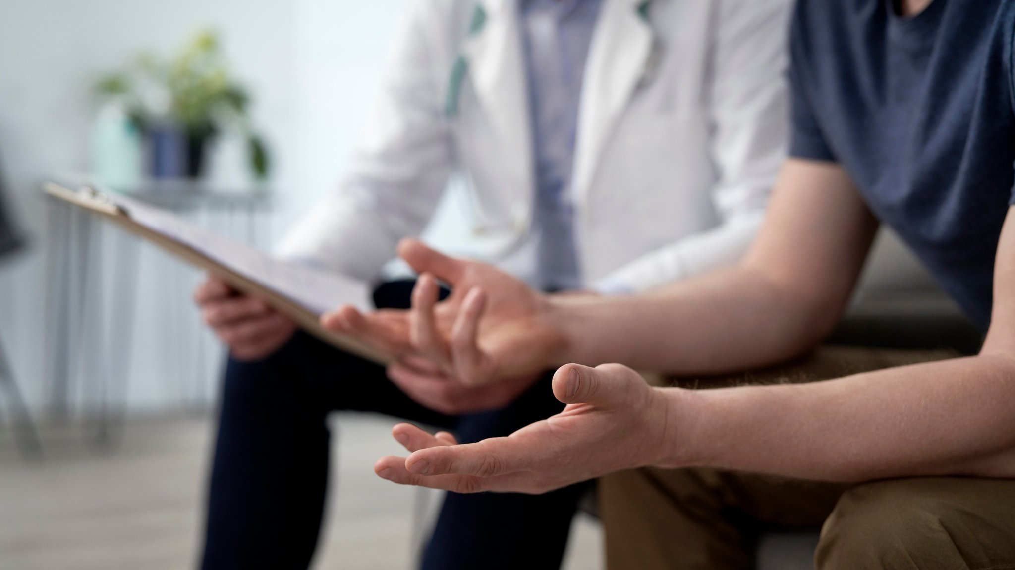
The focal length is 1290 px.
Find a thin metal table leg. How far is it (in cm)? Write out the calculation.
Location: (58, 310)
Endpoints: (58, 204), (58, 419)
Size in pixels = 419 - 204 = 215 px
True size ≈ 46.0 cm
Depth = focal length × true size / size in pixels = 1290 × 46.0 / 215 = 276.0 cm
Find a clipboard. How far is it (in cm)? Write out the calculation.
Location: (214, 268)
Endpoints: (47, 183), (388, 362)
Size in pixels = √((388 - 47)² + (362 - 183)²) = 385 px
True size ≈ 27.4 cm
Depth = focal length × true size / size in pixels = 1290 × 27.4 / 385 = 91.8 cm
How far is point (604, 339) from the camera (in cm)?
93.5
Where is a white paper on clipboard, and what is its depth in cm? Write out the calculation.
Location: (254, 261)
Endpoints: (103, 195), (371, 309)
Size in pixels = √((371 - 103)² + (309 - 195)²) = 291 px
True size ≈ 21.6 cm
Depth = focal length × true size / size in pixels = 1290 × 21.6 / 291 = 95.8 cm
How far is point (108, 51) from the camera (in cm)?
284.2
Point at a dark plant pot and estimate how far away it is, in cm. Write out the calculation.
Location: (178, 151)
Endpoints: (151, 153), (206, 148)
Size in pixels = √((206 - 151)² + (153 - 148)²) = 55 px
True size ≈ 11.8 cm
Depth = focal length × true size / size in pixels = 1290 × 11.8 / 55 = 276.8 cm
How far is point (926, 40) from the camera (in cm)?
84.4
